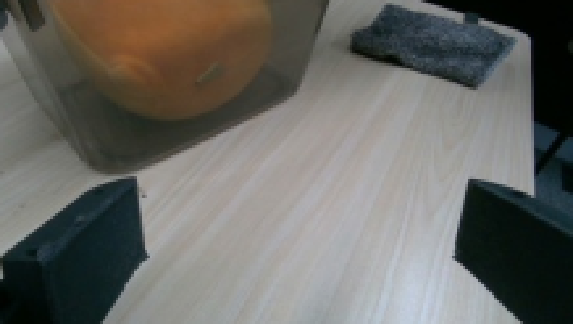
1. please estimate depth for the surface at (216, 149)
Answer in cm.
25.2
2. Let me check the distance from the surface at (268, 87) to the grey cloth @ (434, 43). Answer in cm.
21.9
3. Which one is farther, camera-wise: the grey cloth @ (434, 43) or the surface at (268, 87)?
grey cloth @ (434, 43)
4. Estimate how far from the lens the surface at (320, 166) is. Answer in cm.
25.7
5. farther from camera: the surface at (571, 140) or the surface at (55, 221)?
surface at (571, 140)
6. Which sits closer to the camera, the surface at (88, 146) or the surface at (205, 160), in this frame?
surface at (88, 146)
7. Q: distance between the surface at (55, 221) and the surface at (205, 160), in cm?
17.8
